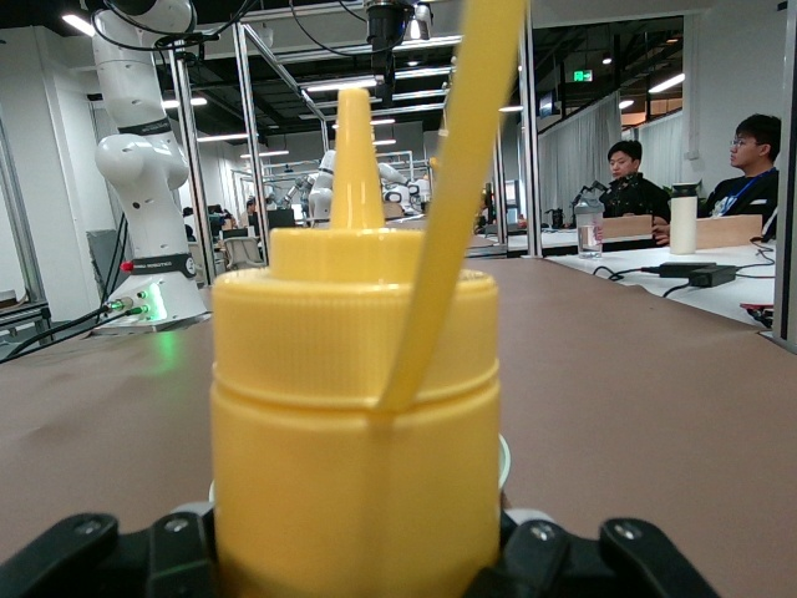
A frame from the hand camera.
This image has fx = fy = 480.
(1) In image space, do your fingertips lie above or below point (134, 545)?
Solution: above
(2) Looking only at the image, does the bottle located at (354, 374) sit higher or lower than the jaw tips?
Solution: higher
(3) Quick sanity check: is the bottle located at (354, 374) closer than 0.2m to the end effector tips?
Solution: yes
